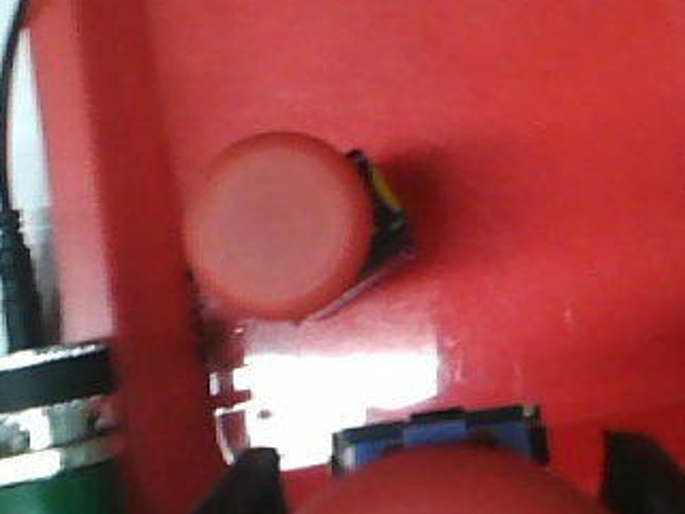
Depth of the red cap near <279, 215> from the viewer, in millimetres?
213
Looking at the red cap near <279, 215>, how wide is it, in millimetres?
38
